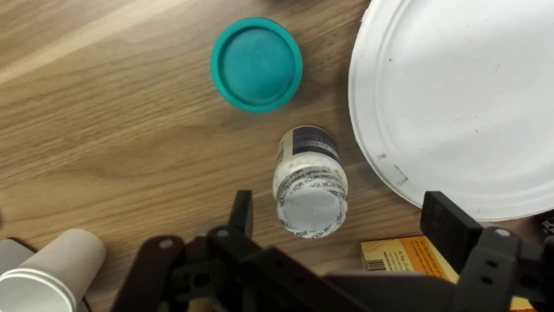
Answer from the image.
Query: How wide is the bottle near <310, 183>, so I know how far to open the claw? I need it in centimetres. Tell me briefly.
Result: The true width of the bottle near <310, 183> is 4.3 centimetres.
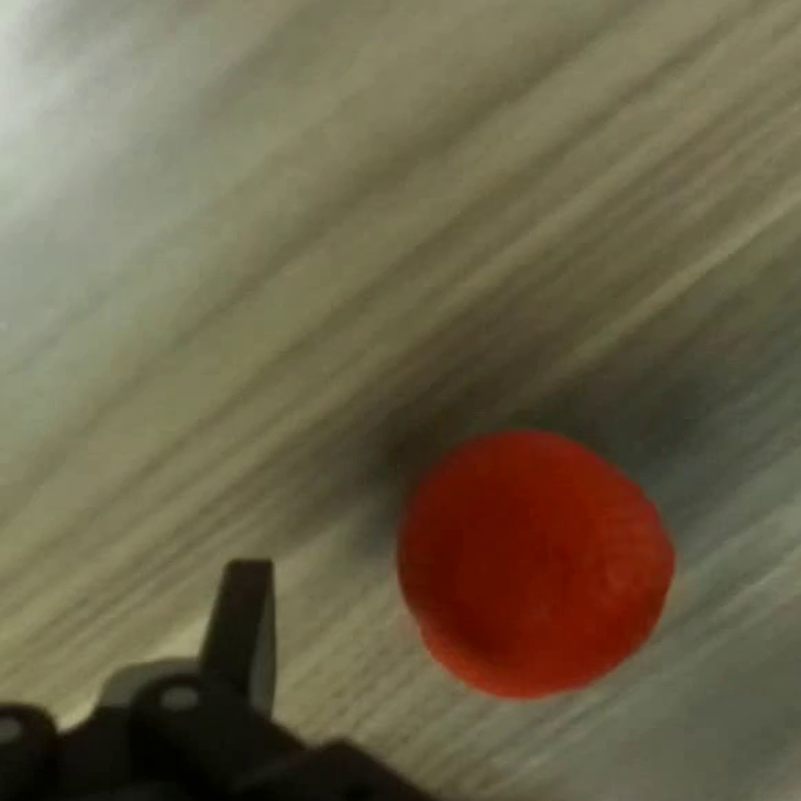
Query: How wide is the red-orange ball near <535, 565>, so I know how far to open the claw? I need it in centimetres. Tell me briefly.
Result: The true width of the red-orange ball near <535, 565> is 4.2 centimetres.
